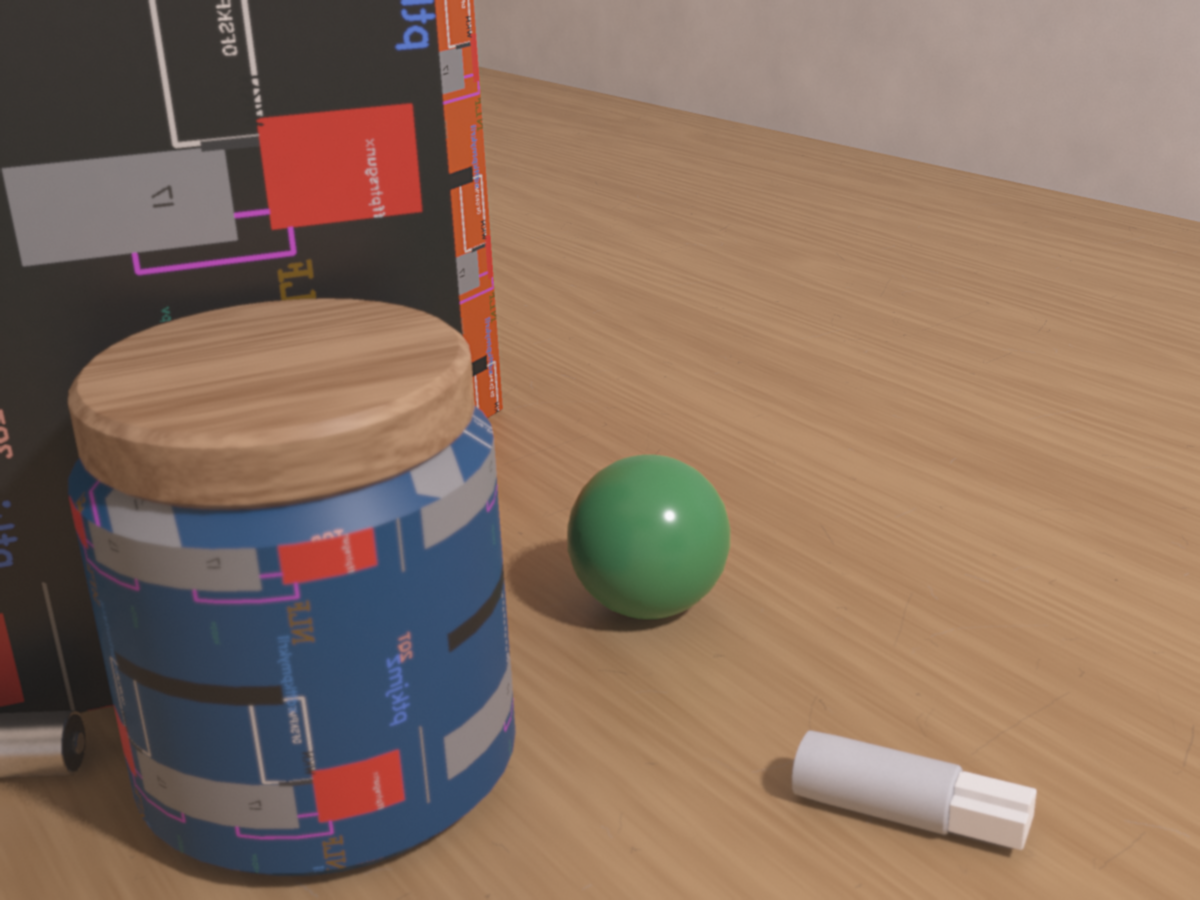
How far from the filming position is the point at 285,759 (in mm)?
266

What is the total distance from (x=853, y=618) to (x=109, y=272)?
0.660 ft

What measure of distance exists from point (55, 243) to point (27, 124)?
2.5 cm

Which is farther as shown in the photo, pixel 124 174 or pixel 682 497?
pixel 682 497

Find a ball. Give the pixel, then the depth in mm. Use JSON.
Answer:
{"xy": [648, 536], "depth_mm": 346}

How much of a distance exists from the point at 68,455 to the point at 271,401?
0.276ft

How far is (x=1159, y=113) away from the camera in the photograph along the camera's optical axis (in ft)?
2.278

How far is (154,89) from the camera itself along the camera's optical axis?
0.957 ft

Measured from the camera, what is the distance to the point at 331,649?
258 mm

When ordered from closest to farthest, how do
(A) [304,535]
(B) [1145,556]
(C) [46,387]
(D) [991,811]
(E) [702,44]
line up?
(A) [304,535] → (D) [991,811] → (C) [46,387] → (B) [1145,556] → (E) [702,44]

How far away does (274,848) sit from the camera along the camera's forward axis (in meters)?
0.274

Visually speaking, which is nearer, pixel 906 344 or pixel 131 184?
pixel 131 184

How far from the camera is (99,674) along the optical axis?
1.108 ft

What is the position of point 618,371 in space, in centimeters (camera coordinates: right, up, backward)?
(0.7, 3.0, -53.6)

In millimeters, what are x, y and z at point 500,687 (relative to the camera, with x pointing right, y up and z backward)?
(-21, -50, -297)

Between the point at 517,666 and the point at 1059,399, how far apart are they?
0.797ft

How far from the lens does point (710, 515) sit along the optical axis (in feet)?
1.159

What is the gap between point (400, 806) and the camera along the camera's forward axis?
0.278 metres
